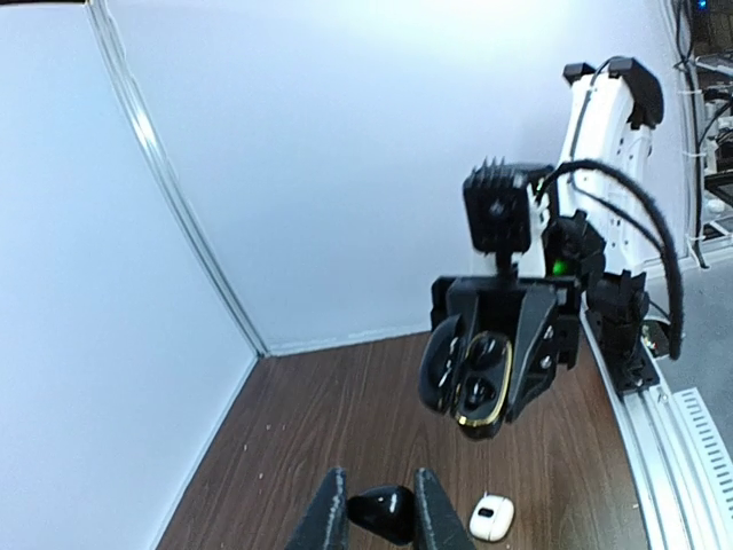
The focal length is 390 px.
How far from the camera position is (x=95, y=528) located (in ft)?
1.33

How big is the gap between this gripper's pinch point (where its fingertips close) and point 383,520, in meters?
0.01

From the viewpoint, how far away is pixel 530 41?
0.50 metres

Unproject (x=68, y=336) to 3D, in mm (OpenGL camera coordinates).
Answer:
(-490, -79, -475)

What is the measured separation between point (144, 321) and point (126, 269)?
10.3cm

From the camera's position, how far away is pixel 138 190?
0.67 metres

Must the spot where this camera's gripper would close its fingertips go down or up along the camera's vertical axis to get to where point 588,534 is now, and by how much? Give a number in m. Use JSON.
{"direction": "down", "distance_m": 0.217}

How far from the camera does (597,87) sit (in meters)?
0.34

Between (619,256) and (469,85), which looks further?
(469,85)

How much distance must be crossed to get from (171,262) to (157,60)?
0.44m

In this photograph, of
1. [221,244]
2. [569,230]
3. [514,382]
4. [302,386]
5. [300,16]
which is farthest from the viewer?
[221,244]

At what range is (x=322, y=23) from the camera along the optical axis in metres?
0.55

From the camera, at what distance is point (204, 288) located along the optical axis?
81.6 cm

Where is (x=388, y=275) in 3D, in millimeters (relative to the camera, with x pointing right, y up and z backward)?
(25, 22, -775)

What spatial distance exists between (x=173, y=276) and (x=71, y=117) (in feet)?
1.29

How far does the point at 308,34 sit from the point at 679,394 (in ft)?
2.63

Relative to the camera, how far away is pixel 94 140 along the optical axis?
573mm

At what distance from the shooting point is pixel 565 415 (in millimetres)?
467

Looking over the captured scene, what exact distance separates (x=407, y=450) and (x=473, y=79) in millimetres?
588

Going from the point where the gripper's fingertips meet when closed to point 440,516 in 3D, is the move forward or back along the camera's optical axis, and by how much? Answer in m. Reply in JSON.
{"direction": "back", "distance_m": 0.023}

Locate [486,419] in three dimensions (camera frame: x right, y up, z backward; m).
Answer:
(0.048, -0.059, -0.159)

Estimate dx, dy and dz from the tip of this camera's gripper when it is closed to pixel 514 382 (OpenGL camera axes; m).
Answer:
(0.065, 0.007, -0.080)

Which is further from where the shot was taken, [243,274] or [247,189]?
[243,274]

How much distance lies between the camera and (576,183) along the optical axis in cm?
33.7

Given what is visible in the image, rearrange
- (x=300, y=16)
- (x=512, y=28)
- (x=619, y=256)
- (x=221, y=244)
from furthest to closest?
(x=221, y=244)
(x=300, y=16)
(x=512, y=28)
(x=619, y=256)

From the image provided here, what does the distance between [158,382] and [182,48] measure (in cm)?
65.4

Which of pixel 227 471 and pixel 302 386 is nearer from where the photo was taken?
pixel 227 471
